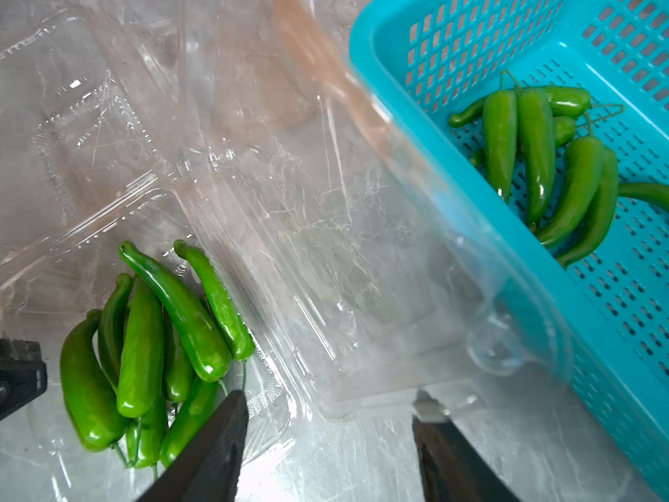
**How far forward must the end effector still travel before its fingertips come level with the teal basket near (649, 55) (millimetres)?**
197 millimetres

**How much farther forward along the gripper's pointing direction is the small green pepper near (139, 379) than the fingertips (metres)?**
0.052 metres

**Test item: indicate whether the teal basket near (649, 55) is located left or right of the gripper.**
right

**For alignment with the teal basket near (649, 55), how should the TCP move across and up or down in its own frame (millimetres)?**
right by 248 millimetres, up by 114 millimetres

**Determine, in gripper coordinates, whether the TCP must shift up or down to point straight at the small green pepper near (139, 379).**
down

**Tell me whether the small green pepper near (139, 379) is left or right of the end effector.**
left

